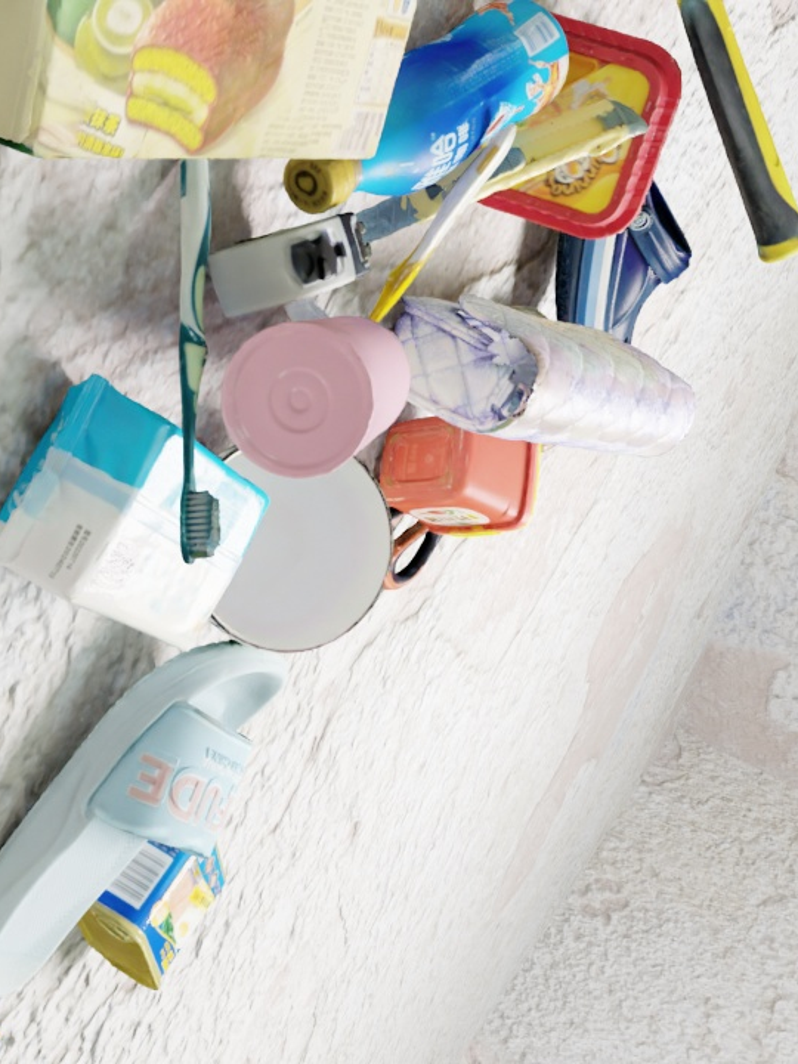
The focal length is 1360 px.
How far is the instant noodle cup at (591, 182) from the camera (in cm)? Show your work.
Edge pixels: (630, 35), (552, 230)
True size parallel to the image plane ≈ 13.0 cm
Size in pixels = sqrt((630 - 552)^2 + (230 - 35)^2) = 210 px
Depth = focal length * true size / size in pixels = 1360 * 13.0 / 210 = 84.2 cm
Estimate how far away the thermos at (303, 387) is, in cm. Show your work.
Edge pixels: (219, 392), (409, 392)
True size parallel to the image plane ≈ 9.1 cm
Size in pixels = 409 - 219 = 190 px
Depth = focal length * true size / size in pixels = 1360 * 9.1 / 190 = 65.1 cm
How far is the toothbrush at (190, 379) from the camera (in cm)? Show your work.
Edge pixels: (200, 160), (198, 561)
True size parallel to the image plane ≈ 16.9 cm
Size in pixels = sqrt((200 - 198)^2 + (561 - 160)^2) = 401 px
Depth = focal length * true size / size in pixels = 1360 * 16.9 / 401 = 57.3 cm
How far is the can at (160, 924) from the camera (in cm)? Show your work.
Edge pixels: (216, 848), (132, 979)
True size parallel to the image plane ≈ 9.7 cm
Size in pixels = sqrt((216 - 132)^2 + (979 - 848)^2) = 156 px
Depth = focal length * true size / size in pixels = 1360 * 9.7 / 156 = 84.6 cm
